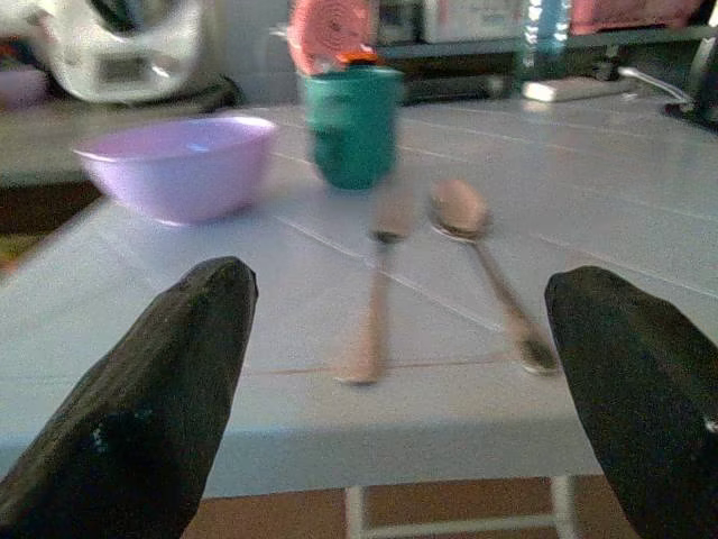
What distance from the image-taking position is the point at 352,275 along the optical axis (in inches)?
10.33

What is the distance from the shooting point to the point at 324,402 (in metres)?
0.177

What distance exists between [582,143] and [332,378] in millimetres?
434

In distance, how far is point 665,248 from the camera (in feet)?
0.899

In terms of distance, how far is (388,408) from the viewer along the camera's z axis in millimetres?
173

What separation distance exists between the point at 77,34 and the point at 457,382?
39.85 inches

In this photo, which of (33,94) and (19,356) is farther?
(33,94)

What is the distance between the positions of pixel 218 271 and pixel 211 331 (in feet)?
0.053

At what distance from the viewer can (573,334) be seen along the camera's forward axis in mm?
91

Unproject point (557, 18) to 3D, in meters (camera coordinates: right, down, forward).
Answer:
(0.311, -0.386, 0.709)

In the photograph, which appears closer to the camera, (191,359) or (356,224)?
(191,359)

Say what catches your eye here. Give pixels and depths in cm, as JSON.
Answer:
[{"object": "spoon", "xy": [471, 226], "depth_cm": 29.4}, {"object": "fork", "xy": [375, 275], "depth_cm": 26.1}]

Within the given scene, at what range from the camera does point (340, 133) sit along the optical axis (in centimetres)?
35.5

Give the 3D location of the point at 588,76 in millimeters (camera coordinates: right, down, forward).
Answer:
(376, -308, 740)

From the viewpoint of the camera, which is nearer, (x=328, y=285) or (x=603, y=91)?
(x=328, y=285)

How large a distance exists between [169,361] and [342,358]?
13.9 centimetres

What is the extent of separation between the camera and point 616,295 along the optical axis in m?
0.080

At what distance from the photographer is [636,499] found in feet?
0.233
